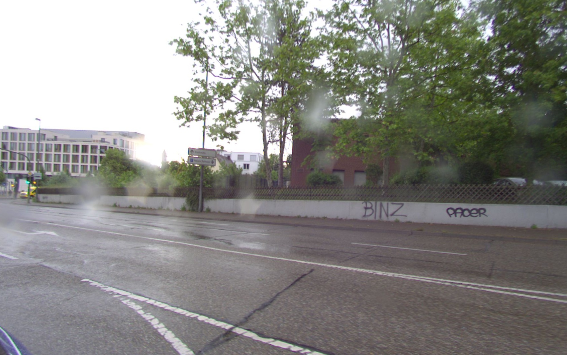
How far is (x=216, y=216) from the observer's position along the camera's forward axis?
1877cm

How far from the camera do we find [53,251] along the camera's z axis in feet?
25.7

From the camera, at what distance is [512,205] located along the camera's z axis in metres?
12.3

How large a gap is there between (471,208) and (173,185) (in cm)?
1876

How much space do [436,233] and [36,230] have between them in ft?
45.9

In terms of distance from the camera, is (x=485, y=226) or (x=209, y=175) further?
(x=209, y=175)

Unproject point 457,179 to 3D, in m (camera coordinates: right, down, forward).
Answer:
(8.68, 0.08, 16.72)

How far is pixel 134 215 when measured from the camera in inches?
858

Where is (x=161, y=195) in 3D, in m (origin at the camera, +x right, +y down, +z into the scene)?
(-9.30, 1.36, 25.31)

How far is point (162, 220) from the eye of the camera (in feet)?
56.1

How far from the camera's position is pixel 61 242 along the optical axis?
30.0 ft

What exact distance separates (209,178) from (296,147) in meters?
13.4

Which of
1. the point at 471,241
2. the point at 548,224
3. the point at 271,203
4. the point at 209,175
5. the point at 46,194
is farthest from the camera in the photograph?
the point at 46,194

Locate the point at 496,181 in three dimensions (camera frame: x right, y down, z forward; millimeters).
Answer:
(9241, 142, 14591)

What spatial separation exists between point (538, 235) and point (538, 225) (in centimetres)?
225

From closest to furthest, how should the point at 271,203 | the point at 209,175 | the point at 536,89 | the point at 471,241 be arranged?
1. the point at 471,241
2. the point at 536,89
3. the point at 271,203
4. the point at 209,175

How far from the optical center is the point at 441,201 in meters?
14.1

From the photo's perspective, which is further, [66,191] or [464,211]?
[66,191]

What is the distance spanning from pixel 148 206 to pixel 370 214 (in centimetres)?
1803

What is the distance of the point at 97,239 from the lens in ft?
30.8

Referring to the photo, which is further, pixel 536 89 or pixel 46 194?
pixel 46 194

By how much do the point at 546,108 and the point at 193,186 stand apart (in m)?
20.4

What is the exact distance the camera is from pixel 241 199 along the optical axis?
20086mm
